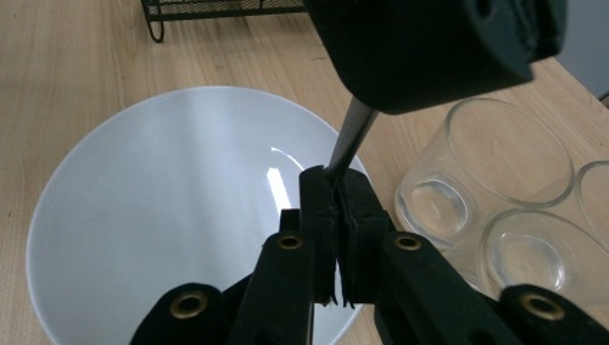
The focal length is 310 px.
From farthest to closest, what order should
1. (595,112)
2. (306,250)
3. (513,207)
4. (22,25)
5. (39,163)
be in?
(595,112) → (22,25) → (39,163) → (513,207) → (306,250)

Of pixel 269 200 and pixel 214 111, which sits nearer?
pixel 269 200

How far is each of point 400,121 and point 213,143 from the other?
0.166 metres

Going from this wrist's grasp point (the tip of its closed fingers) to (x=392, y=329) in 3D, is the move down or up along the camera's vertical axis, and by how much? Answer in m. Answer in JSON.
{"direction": "down", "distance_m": 0.028}

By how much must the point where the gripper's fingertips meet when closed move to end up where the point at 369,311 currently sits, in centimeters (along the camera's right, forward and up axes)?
(3.3, 8.2, -8.1)

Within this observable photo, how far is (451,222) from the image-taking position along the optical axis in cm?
22.8

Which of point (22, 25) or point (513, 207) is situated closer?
point (513, 207)

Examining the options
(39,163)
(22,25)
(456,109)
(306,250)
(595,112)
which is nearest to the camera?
(306,250)

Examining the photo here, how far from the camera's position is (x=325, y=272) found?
3.04 inches

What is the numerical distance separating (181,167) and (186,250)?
0.060 m

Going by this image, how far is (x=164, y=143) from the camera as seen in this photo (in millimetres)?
221

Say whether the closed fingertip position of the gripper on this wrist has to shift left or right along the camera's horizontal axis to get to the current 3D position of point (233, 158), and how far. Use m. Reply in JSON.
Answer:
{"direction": "left", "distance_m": 0.060}

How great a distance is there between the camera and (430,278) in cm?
6.0

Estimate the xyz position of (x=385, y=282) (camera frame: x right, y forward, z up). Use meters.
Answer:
(0.020, 0.075, -0.026)

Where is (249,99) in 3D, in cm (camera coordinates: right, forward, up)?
(-4.2, 24.3, 5.6)

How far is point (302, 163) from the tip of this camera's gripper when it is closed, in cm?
12.2

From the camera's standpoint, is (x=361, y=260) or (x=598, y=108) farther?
(x=598, y=108)

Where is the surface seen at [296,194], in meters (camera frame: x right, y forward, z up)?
(-0.005, 0.220, -0.016)

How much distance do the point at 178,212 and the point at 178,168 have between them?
0.105 feet

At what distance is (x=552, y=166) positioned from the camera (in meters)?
0.180

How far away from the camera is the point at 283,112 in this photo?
243mm

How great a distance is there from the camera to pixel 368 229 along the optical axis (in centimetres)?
7.7

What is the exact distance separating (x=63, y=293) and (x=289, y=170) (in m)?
0.147

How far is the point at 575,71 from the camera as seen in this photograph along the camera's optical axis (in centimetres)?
123.5

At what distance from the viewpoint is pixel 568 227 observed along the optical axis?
0.485 feet

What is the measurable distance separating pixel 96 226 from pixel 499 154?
260 mm

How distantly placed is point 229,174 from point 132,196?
2.47 inches
